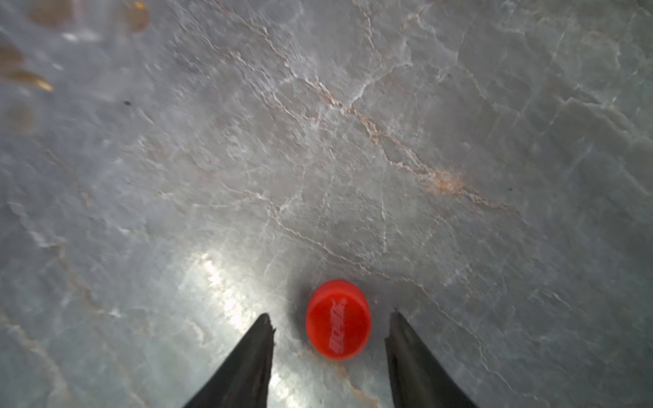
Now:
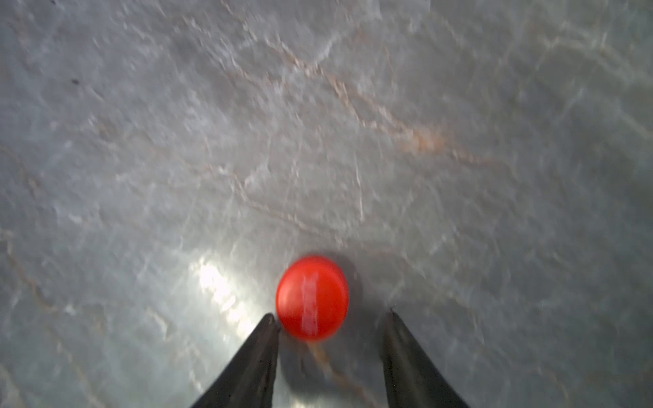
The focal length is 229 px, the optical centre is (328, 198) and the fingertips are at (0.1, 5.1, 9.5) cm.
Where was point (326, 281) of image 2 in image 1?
[352, 306]
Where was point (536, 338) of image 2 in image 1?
[534, 368]
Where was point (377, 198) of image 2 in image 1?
[399, 232]
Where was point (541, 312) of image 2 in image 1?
[540, 345]
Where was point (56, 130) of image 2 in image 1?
[108, 147]
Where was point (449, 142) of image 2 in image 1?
[467, 186]
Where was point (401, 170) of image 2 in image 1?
[422, 208]
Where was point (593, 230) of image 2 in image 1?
[591, 275]
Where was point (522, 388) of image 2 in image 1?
out of view
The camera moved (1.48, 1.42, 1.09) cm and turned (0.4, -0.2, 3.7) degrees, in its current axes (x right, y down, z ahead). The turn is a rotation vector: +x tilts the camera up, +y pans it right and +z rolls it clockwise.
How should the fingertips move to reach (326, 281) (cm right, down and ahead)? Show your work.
Match in image 1: (352, 306)
Lens distortion: small
Without the rotation = (352, 306) rotated by (-0.4, 0.2, -3.7) degrees = (360, 306)
Shift in x = 360 − 326 = 34 px
Pixels from centre = 360 − 328 = 32 px
Depth = (focal length × move right − pixels from centre × move ahead) ÷ shift = (229 × 1.48 − 32 × 1.09) ÷ 34 = (338.92 − 34.88) ÷ 34 = 304.04 ÷ 34 = 8.9 cm
Right of the camera ≈ -0.1 cm
Down from the camera ≈ 3.0 cm
From the fingertips = (right, down, depth) − fingertips = (-0.1, 3.0, 8.9) − (0.1, 5.1, 9.5) = (-0.2, -2.1, -0.6) cm
Between the fingers? no
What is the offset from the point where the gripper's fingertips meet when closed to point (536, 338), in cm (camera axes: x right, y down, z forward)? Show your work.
Match in image 1: (534, 368)
Lens distortion: small, but non-square pixels can throw off triangulation
Depth ≈ 9.3 cm
Right of the camera ≈ 8.5 cm
Down from the camera ≈ 5.3 cm
From the fingertips = (right, down, depth) − fingertips = (8.5, 5.3, 9.3) − (0.1, 5.1, 9.5) = (8.4, 0.2, -0.2) cm
Between the fingers? no
